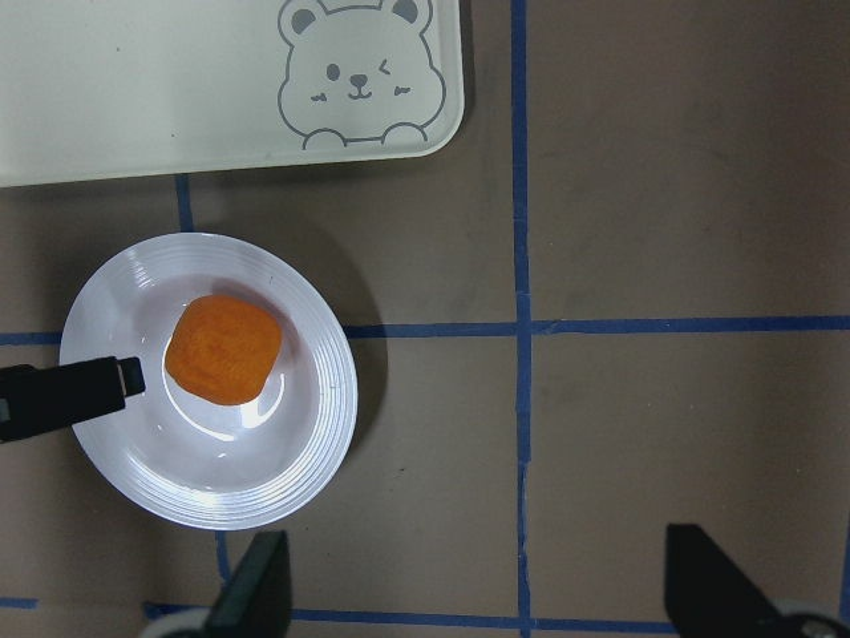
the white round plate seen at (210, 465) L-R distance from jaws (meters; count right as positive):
-0.180
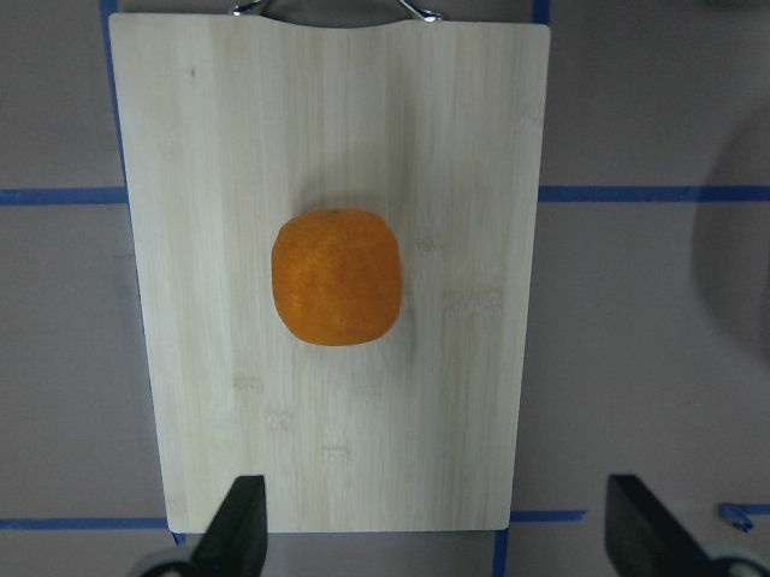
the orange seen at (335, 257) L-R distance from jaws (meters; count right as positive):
-0.039
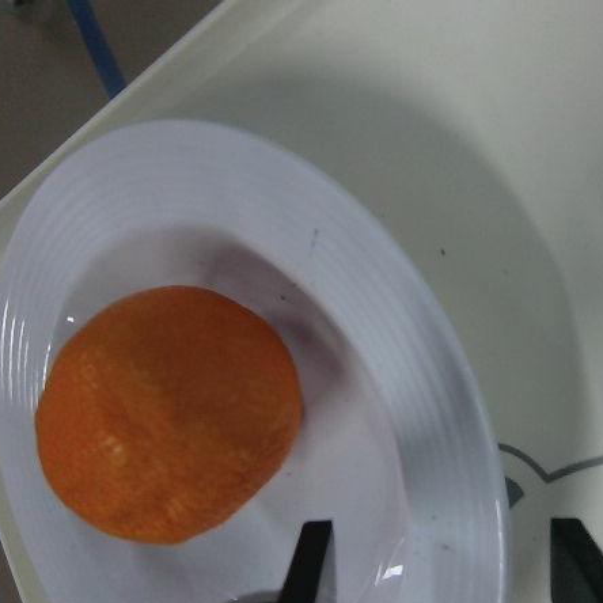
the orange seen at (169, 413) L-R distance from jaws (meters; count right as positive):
-0.072
